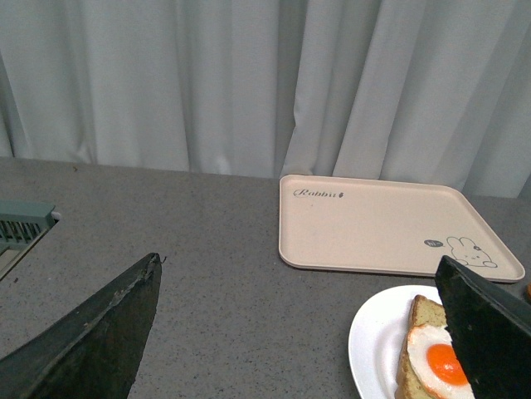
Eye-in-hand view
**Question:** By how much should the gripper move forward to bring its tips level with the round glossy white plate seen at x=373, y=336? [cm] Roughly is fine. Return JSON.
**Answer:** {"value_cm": 17}

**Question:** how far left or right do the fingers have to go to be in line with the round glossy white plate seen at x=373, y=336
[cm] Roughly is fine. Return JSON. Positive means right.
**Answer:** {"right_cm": 12}

